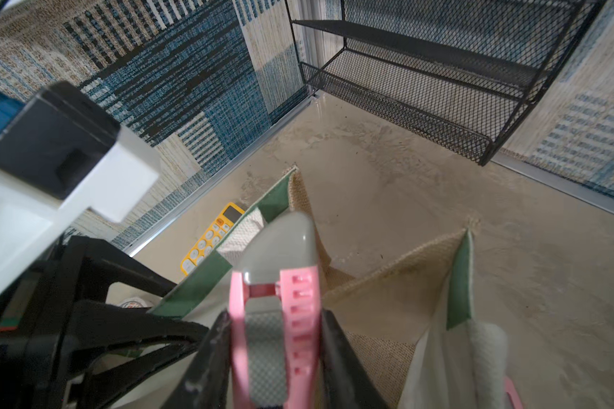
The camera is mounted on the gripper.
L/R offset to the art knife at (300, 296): 0.01 meters to the right
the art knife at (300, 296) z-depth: 0.09 meters
